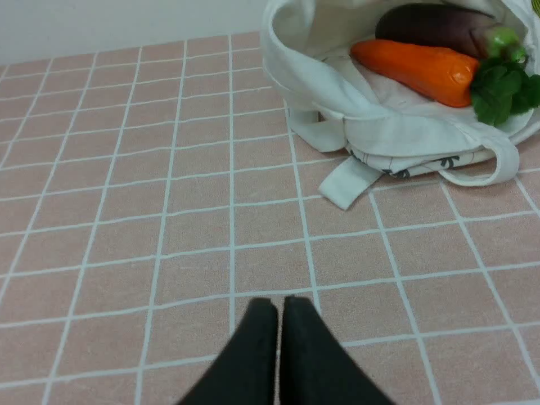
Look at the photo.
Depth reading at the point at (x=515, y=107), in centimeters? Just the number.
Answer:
34.5
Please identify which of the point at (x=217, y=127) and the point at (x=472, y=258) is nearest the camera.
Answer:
point at (x=472, y=258)
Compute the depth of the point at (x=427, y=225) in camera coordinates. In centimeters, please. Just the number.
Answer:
31.2
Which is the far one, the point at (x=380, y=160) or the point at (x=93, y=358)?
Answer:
point at (x=380, y=160)
